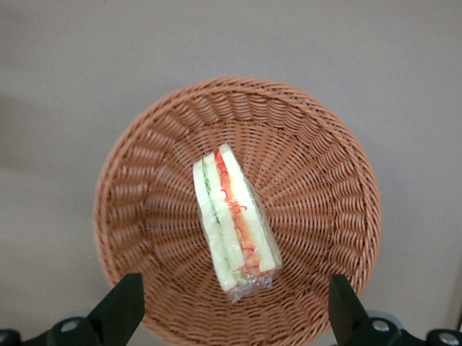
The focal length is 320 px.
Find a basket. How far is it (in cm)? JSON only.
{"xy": [155, 150], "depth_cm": 34.5}
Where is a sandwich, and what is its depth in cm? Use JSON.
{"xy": [234, 224], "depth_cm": 26.9}
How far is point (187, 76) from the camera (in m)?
0.366
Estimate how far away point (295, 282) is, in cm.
36.5
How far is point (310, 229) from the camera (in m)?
0.360
